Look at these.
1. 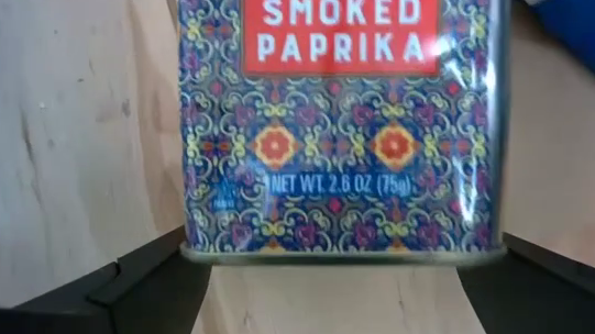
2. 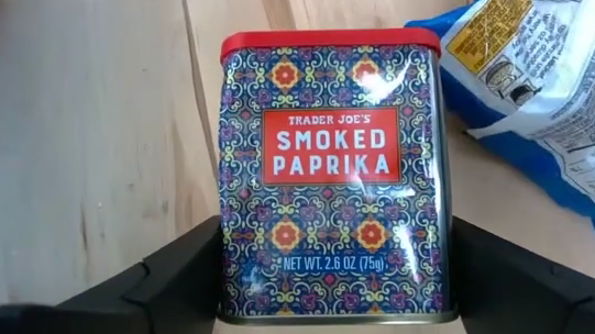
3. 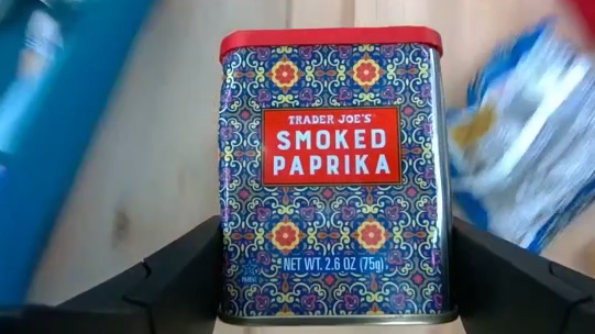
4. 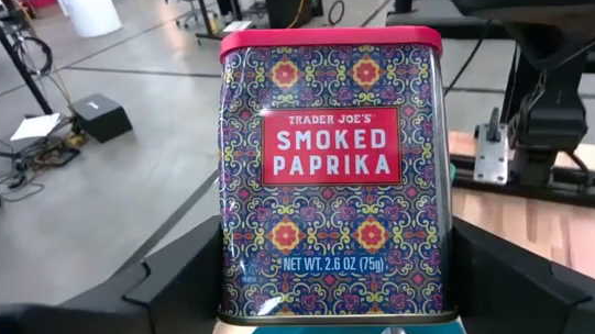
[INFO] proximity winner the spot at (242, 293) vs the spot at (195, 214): spot at (242, 293)
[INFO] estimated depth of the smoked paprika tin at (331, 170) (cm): 9.1
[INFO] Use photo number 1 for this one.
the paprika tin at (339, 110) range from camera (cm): 6.5
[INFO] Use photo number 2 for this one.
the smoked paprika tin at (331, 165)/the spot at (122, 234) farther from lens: spot at (122, 234)
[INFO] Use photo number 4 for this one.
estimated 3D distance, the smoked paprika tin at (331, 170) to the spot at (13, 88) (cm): 510.7
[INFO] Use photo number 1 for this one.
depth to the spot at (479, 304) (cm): 9.2
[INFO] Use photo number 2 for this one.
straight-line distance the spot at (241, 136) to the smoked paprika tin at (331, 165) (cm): 2.4
